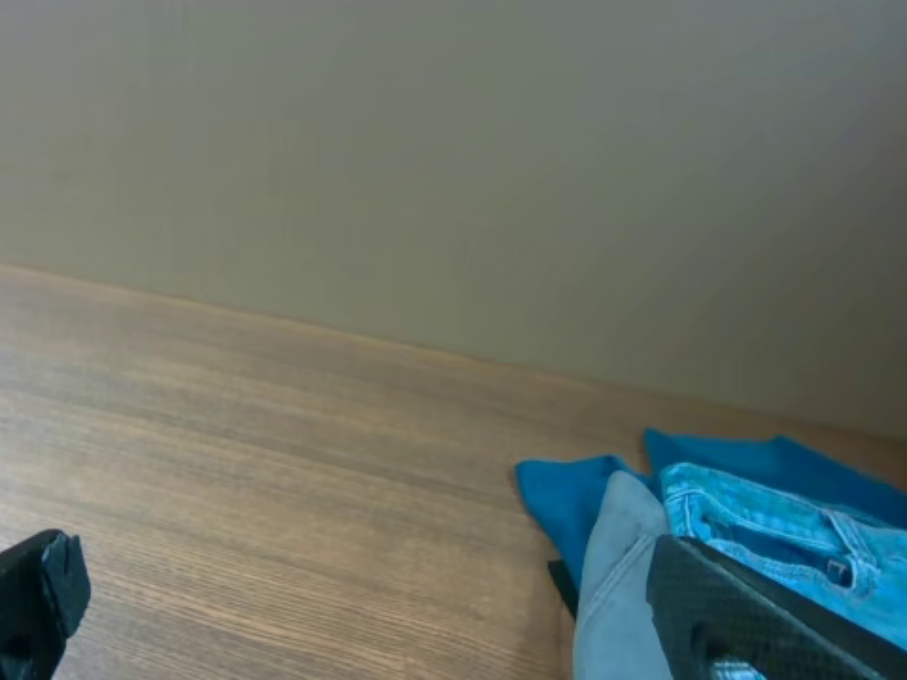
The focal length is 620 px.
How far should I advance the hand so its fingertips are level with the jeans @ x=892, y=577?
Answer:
18.7 centimetres ahead.
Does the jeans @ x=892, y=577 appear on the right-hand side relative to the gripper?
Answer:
yes
